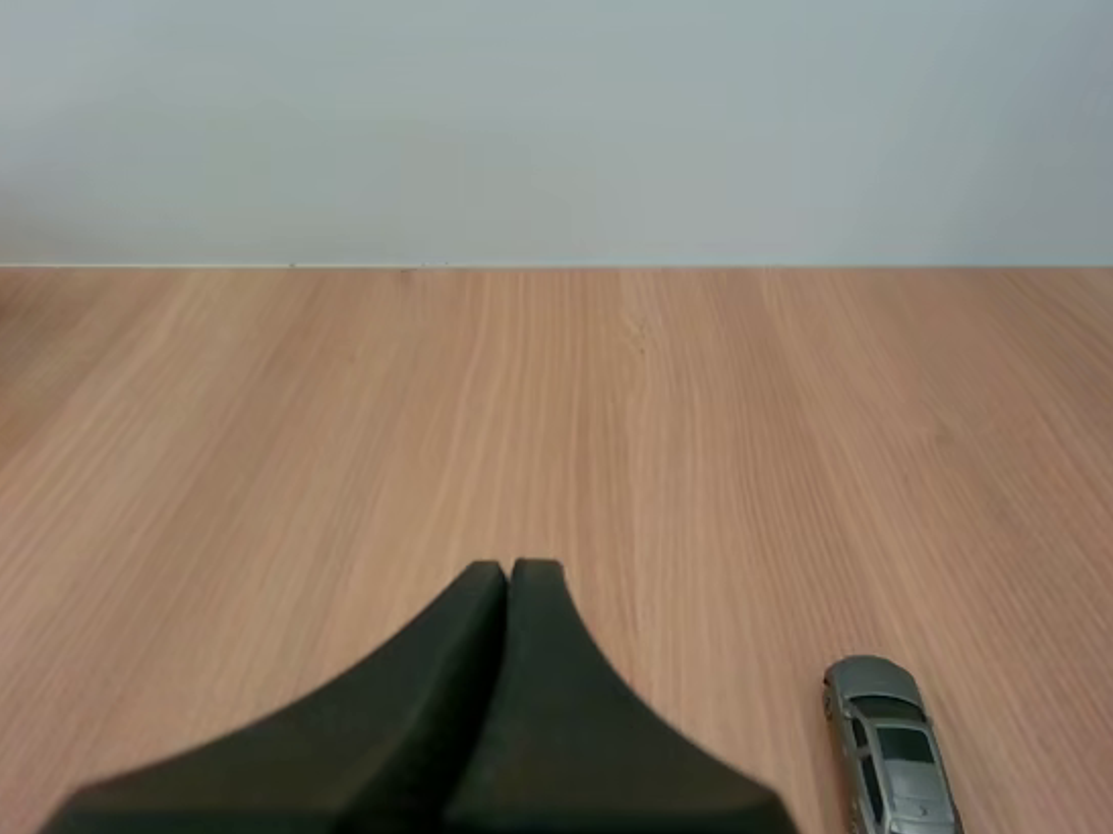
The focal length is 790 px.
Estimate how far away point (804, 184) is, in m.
0.46
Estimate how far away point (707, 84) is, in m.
0.43
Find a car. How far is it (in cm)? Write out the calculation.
Location: (902, 798)
Endpoints: (844, 769), (938, 752)
Size in pixels = sqrt((938 - 844)^2 + (769 - 752)^2) = 96 px
True size: about 2.5 cm
Distance from the camera = focal length * true size / size in pixels = 790 * 2.5 / 96 = 20.6 cm
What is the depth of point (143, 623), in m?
0.27
